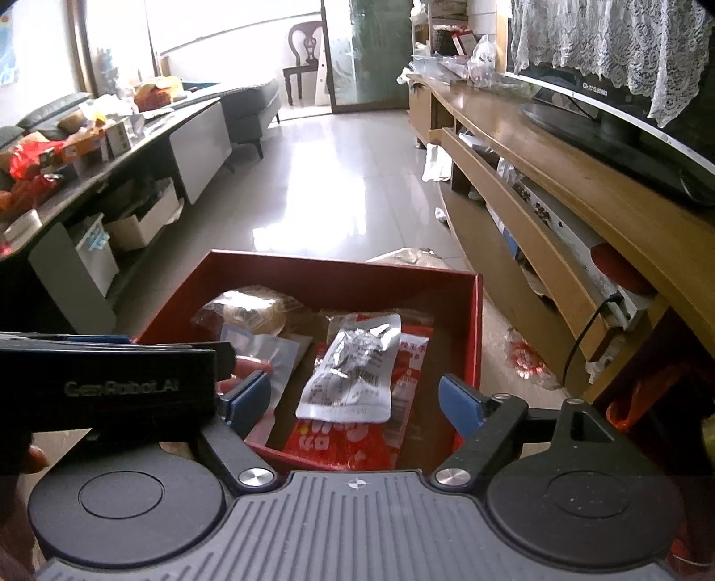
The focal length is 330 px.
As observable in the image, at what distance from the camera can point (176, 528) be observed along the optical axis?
3.8cm

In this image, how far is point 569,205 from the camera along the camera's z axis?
0.302 m

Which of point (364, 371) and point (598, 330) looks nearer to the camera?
point (364, 371)

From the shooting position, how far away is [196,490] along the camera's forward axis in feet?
0.161

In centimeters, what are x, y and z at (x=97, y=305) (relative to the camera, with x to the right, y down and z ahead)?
(-54.3, 0.8, 54.3)

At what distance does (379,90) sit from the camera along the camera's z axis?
2.283 metres

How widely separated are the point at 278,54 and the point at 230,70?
54.0cm

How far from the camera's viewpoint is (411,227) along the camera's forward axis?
38.84 inches

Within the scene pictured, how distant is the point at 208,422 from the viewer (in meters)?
0.076

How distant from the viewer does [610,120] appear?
0.465 meters

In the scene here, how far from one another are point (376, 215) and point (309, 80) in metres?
2.622

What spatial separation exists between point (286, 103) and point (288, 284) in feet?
10.779

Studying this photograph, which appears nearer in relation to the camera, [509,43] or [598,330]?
[598,330]

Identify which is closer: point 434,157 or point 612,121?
point 612,121

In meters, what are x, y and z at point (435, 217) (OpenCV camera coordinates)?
(0.248, -0.269, 1.021)

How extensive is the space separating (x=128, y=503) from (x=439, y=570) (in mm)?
53

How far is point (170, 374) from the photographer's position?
0.241 ft

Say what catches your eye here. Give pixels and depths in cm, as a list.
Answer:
- silver foil pouch [353,369]: 21.3 cm
- red box [340,273]: 30.5 cm
- red snack bag [349,436]: 21.2 cm
